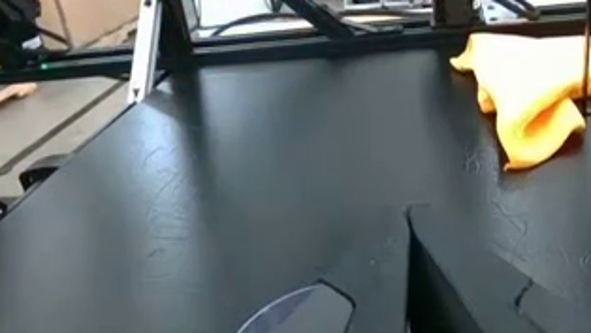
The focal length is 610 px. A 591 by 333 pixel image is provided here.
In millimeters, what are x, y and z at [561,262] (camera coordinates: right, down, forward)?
(153, 55, 342)

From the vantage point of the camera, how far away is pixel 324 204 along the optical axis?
0.444m

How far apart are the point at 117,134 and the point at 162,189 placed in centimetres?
15.2

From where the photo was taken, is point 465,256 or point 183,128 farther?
point 183,128

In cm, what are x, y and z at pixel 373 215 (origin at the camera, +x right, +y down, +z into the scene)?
(5.5, 3.3, 42.1)

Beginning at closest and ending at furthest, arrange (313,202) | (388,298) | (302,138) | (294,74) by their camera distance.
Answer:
(388,298) < (313,202) < (302,138) < (294,74)

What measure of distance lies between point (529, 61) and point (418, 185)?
0.656ft

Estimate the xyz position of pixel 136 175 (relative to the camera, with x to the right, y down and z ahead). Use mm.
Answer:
(-136, 7, 540)

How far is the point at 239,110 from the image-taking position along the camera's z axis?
64.3cm

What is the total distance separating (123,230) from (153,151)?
137mm

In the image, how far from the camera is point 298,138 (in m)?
0.556

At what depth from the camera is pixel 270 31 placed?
0.805 metres

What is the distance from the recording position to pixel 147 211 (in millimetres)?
482

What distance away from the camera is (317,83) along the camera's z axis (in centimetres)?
67.5

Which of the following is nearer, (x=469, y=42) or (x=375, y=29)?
(x=469, y=42)

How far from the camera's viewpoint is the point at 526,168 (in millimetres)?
438

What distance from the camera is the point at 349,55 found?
746 mm

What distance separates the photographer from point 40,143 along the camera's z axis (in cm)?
292.0

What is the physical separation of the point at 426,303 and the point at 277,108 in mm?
554

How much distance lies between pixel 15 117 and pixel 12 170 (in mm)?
698

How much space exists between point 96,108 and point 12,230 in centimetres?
293.6

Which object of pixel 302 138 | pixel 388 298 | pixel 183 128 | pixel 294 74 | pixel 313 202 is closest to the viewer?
pixel 388 298
